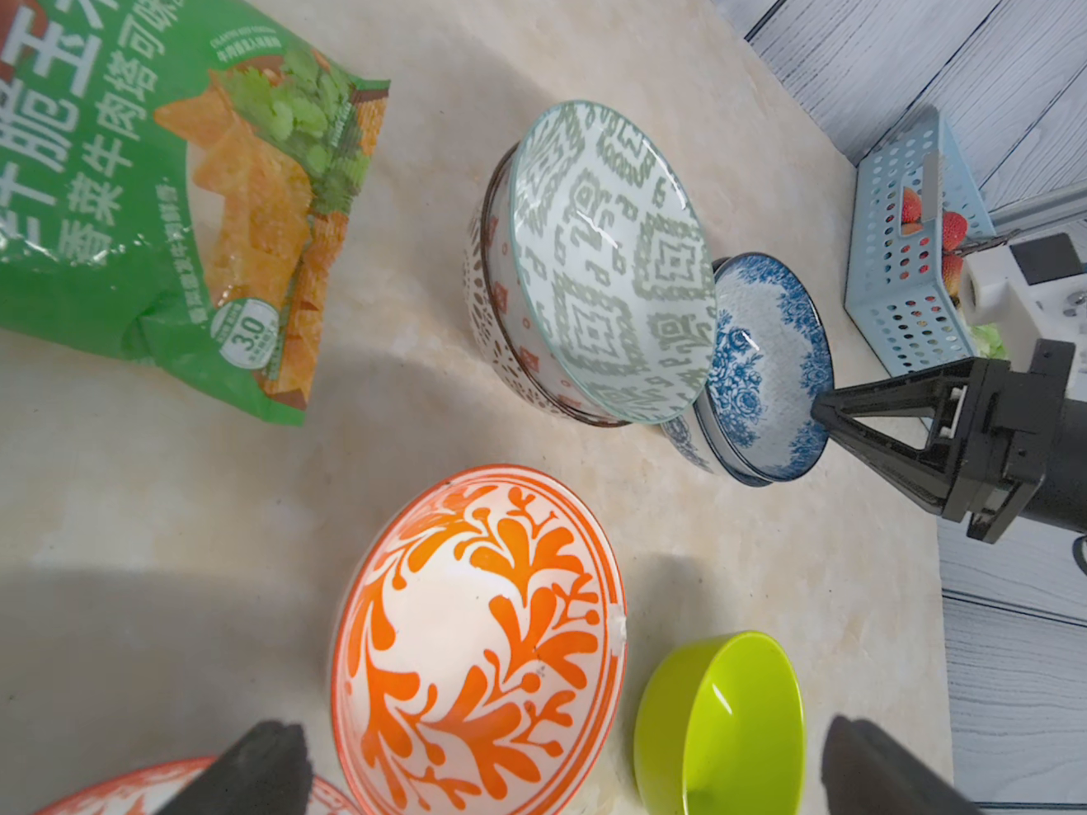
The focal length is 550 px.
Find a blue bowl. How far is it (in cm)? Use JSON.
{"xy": [772, 369], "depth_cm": 32.3}
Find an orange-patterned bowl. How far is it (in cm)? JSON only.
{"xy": [481, 634], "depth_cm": 22.4}
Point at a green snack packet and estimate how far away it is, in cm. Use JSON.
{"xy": [41, 143], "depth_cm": 13.3}
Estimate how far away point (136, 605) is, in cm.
16.4
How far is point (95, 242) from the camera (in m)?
0.140
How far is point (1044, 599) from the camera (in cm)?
61.8
